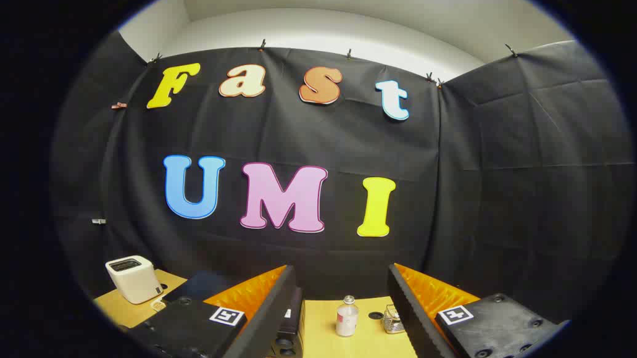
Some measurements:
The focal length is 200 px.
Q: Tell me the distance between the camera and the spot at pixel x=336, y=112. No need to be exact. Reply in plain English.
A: The distance between the lens and the spot at pixel x=336, y=112 is 92 cm.
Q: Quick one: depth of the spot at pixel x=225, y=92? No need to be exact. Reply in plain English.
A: The camera's distance to the spot at pixel x=225, y=92 comes out to 85 cm.
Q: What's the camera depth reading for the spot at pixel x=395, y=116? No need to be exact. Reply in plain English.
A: The z-distance from the camera to the spot at pixel x=395, y=116 is 98 cm.
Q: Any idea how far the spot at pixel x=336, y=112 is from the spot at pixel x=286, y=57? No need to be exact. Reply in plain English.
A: The spot at pixel x=336, y=112 and the spot at pixel x=286, y=57 are 48 cm apart.
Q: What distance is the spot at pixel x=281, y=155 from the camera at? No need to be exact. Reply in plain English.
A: From the viewpoint of this photo, the spot at pixel x=281, y=155 is 85 cm away.
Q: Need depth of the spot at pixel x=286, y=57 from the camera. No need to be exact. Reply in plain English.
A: The camera is separated from the spot at pixel x=286, y=57 by 91 cm.
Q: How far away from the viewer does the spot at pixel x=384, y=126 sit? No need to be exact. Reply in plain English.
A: The scene depth at the spot at pixel x=384, y=126 is 95 cm.
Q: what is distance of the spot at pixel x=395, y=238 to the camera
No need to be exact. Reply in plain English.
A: The spot at pixel x=395, y=238 appears at a camera distance of 88 cm.
